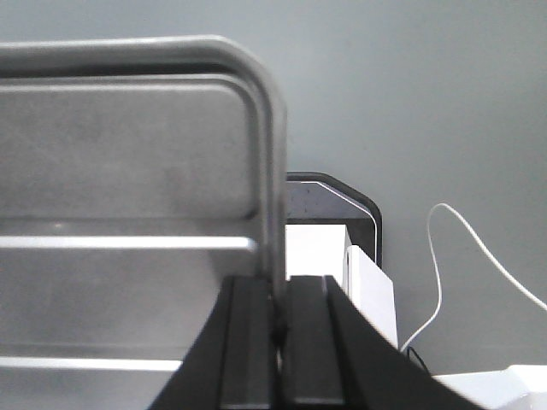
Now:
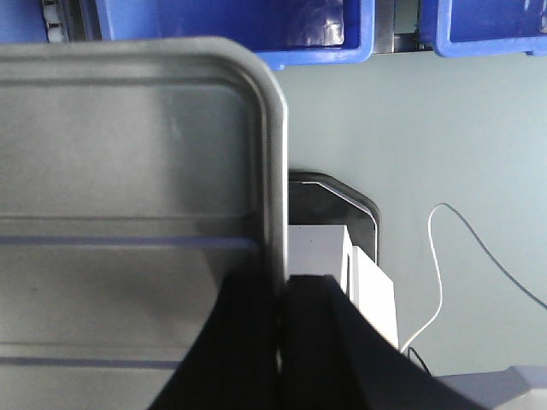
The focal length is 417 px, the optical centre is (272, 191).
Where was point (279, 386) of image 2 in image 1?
on the gripper
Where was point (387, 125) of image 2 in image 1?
[386, 125]
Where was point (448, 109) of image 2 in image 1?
[447, 108]
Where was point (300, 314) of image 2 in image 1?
on the gripper
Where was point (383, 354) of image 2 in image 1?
on the gripper
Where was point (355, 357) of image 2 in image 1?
on the gripper
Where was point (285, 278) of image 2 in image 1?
on the gripper
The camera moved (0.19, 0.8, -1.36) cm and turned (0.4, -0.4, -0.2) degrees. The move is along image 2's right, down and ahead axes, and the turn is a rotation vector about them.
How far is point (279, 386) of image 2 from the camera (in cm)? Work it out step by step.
Same point in image 1: it moves with the camera, so can't triangulate
Estimated depth ≈ 7.4 cm
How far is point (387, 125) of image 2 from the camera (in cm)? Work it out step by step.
Same point in image 1: (386, 125)
Lens distortion: small
Without the rotation = (386, 125) rotated by (-0.4, 0.4, 0.2) degrees = (389, 128)
Shift in y = 128 - 125 = 3 px, too small to triangulate
Estimated depth ≈ 94.5 cm
